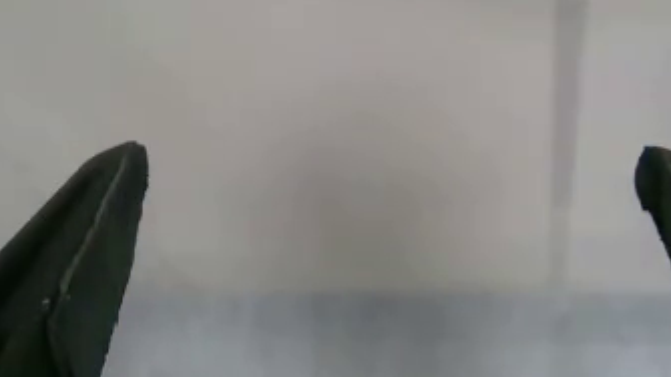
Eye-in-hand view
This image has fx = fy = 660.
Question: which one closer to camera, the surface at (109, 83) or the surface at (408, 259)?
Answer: The surface at (109, 83), I think.

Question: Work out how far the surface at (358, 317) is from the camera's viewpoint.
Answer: The surface at (358, 317) sits about 33.2 inches away.

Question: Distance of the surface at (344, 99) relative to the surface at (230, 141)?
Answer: 3.7 inches or so.

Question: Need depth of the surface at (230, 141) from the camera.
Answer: I'd estimate 17.3 inches.

